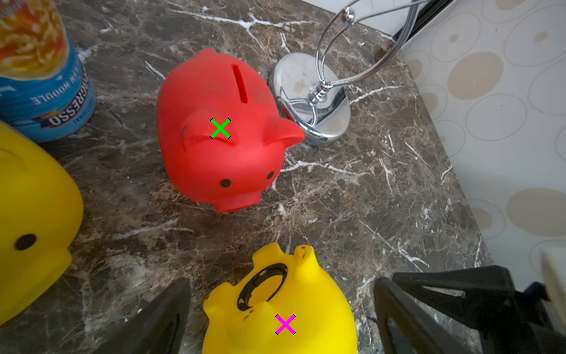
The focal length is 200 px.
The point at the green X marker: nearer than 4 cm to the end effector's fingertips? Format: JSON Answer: {"value": false}
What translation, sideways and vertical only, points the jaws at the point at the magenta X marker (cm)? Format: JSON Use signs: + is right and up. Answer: {"right_cm": 0.3, "up_cm": -3.7}
